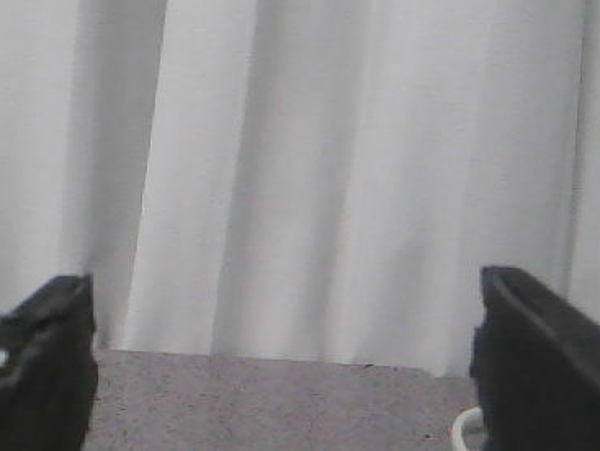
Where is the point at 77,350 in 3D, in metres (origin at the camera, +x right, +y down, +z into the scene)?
(-0.028, 0.016, 0.105)

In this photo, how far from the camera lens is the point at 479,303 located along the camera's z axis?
0.697 meters

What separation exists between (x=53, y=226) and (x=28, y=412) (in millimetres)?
619

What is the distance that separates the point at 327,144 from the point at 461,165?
112 mm

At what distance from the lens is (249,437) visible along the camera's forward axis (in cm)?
61.7

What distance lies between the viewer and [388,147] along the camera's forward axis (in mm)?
667

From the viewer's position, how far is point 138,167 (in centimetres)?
68.3

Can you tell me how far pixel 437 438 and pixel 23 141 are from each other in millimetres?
406

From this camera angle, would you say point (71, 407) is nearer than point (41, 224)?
Yes

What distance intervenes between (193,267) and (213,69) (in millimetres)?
173

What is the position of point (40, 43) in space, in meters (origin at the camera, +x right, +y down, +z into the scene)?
(-0.208, -0.146, 0.633)

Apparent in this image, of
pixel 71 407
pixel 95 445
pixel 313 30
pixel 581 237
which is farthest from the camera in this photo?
pixel 581 237

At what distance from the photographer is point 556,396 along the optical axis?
0.091 meters

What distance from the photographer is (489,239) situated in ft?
2.222

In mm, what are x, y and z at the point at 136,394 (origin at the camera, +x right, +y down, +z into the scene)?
(-130, 133, 658)

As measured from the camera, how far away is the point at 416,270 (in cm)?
70.4

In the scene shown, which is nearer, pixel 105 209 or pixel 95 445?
pixel 95 445

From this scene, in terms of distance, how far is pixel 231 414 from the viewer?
2.112ft

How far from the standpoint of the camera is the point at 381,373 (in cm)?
73.0

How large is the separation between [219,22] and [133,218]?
19.0 centimetres

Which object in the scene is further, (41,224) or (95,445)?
(41,224)

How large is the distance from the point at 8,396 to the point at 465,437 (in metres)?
0.358

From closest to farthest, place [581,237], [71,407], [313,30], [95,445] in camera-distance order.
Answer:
[71,407] < [95,445] < [313,30] < [581,237]
